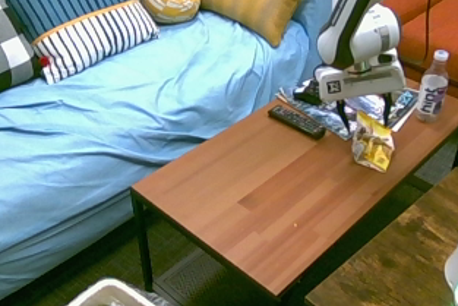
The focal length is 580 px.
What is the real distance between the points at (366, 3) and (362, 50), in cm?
13.8
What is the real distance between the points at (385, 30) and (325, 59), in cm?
13.2
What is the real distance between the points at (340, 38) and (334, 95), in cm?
25.5
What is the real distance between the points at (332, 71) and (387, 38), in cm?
18.7
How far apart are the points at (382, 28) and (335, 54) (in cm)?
11.1
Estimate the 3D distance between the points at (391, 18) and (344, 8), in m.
0.141
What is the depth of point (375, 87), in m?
1.338
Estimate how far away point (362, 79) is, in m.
1.335
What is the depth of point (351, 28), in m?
1.093
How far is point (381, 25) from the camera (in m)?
1.166
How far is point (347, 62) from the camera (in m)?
1.155
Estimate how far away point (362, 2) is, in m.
1.042
